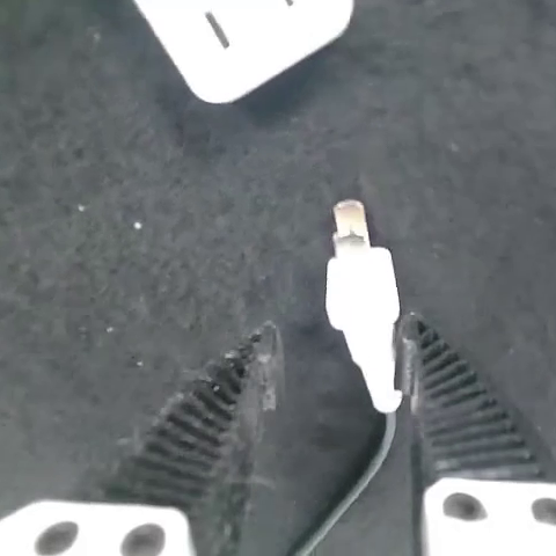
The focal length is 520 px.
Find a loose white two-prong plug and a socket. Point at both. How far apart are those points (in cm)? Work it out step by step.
Loose white two-prong plug: at (360, 304), depth ≈ 11.3 cm
Socket: at (244, 35), depth ≈ 8.3 cm
Offset in the image plane ≈ 4.8 cm
Depth offset = 11.3 - 8.3 = 3.0 cm
Distance = √(offset in the image plane² + depth offset²) = √(4.8² + 3.0²) = 5.7 cm
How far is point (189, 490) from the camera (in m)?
0.081
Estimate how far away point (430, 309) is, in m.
0.131
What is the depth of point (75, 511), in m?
0.072
